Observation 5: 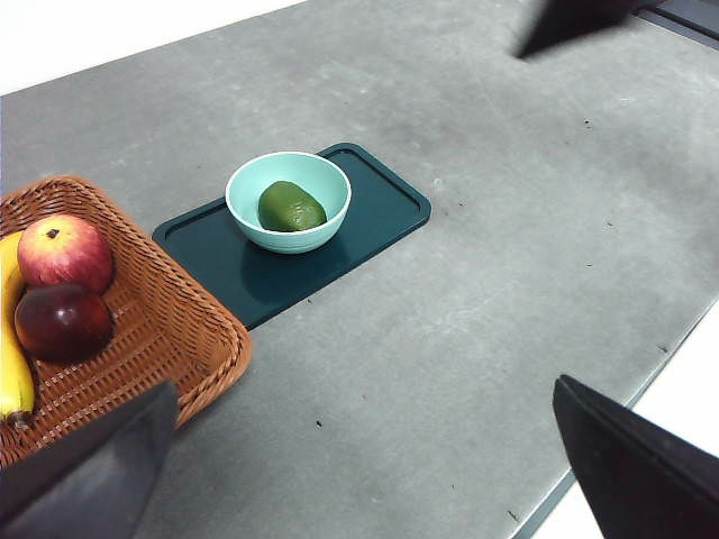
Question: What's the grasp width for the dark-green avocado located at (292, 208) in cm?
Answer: Approx. 6.3cm.

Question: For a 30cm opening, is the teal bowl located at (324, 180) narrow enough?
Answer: Yes.

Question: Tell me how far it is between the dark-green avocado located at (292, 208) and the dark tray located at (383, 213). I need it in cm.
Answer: Approx. 11.2cm.

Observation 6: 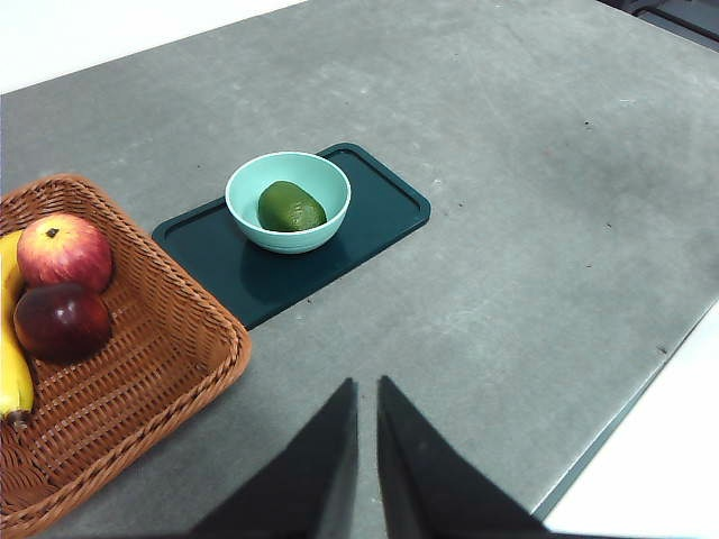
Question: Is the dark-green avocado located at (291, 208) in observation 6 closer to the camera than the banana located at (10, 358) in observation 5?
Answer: No.

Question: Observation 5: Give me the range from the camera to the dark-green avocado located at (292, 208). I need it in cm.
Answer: Approx. 48.8cm.

